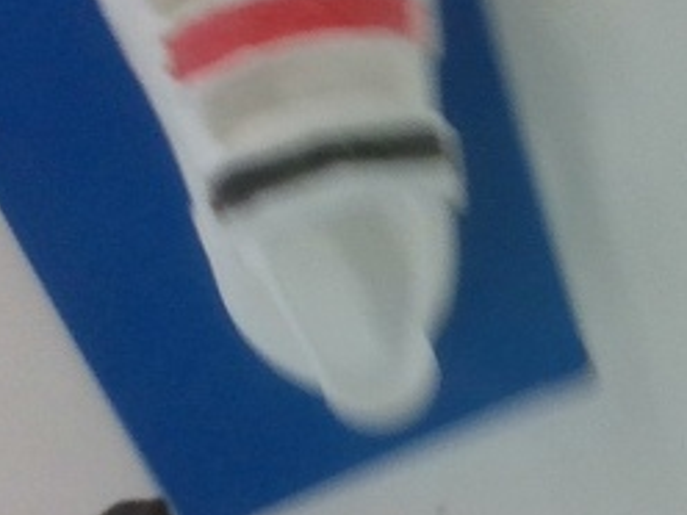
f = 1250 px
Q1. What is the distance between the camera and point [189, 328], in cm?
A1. 26.5 cm

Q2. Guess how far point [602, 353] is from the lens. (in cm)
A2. 29.1 cm

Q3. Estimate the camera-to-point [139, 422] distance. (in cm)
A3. 27.2 cm

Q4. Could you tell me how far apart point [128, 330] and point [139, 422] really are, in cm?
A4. 2.2 cm

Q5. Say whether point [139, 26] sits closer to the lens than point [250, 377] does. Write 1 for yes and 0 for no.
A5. 1

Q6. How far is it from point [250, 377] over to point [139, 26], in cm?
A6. 8.6 cm

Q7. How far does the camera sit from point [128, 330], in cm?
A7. 26.3 cm

